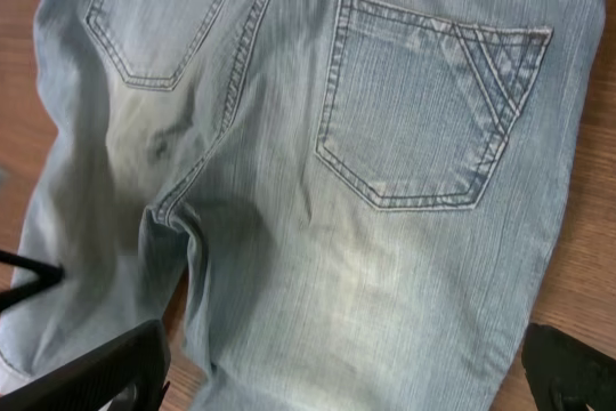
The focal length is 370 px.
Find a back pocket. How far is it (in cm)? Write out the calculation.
Pixel: (431, 78)
Opposite edges: (325, 97), (511, 125)
Apparent span = sqrt((511 - 325)^2 + (125 - 97)^2) = 188 px
Real span ≈ 12.5 cm
Depth = focal length * real span / apparent span = 370 * 12.5 / 188 = 24.6 cm
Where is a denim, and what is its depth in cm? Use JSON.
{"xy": [313, 150], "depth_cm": 27.0}
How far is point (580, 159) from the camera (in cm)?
21.2
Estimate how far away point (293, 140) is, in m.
0.275
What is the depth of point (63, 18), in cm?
34.3
